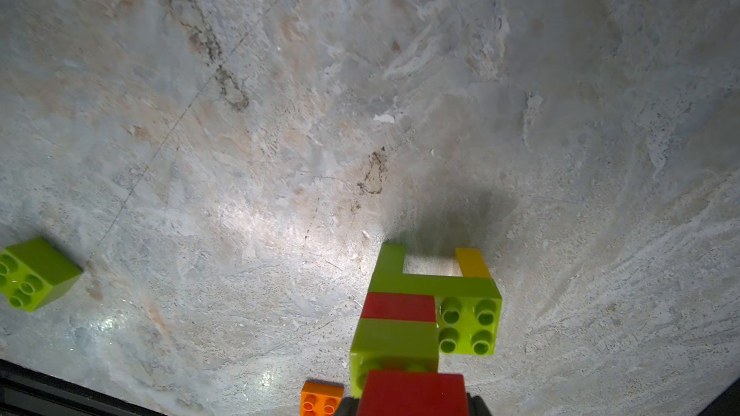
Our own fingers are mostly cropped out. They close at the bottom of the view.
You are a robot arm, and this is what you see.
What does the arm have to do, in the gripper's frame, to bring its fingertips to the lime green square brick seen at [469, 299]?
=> Right 28 millimetres, up 8 millimetres, forward 48 millimetres
